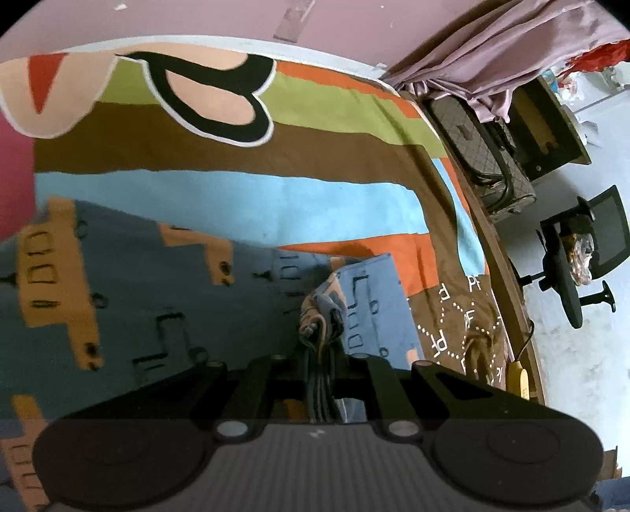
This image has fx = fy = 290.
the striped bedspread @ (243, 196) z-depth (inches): 8
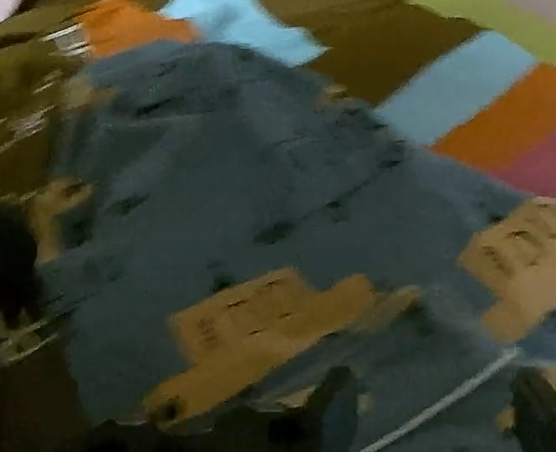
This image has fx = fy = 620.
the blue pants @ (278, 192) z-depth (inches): 11
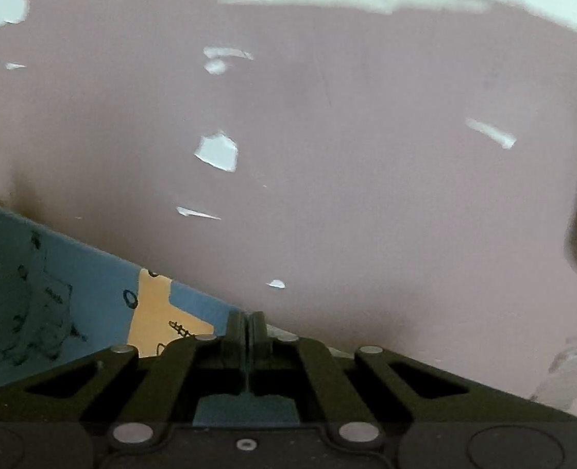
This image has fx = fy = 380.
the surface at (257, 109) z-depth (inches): 8
